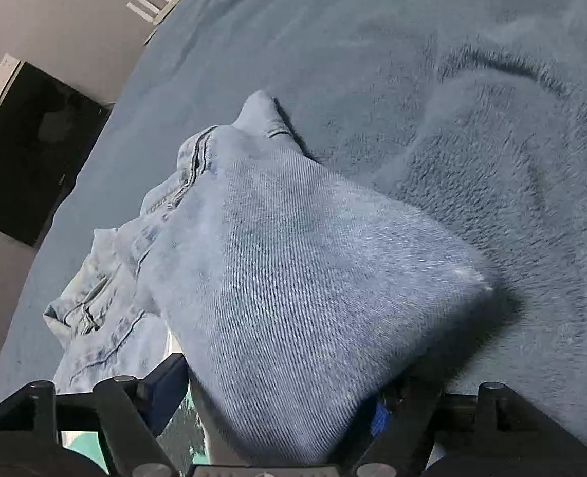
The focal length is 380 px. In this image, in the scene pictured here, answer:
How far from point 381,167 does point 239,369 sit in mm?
134

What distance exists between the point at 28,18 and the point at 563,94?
2.063 m

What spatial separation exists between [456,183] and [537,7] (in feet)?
0.449

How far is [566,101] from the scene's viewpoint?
139 mm

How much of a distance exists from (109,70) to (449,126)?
6.274 feet

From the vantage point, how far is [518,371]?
0.107 m

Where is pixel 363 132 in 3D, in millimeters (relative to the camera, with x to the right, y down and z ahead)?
(43, -64, 225)

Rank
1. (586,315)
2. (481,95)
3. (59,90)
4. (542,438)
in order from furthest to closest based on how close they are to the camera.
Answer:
(59,90) → (481,95) → (586,315) → (542,438)

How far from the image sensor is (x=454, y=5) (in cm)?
21.6

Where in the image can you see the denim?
[288,282]

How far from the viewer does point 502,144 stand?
0.510ft

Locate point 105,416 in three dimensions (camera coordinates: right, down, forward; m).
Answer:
(-0.041, 0.038, 0.070)

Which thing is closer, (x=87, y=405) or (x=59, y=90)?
(x=87, y=405)

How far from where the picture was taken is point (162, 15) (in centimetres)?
162.0

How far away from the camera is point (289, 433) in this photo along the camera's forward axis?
0.325 feet

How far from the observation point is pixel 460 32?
205 millimetres

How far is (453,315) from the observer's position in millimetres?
98

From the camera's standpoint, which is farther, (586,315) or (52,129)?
(52,129)
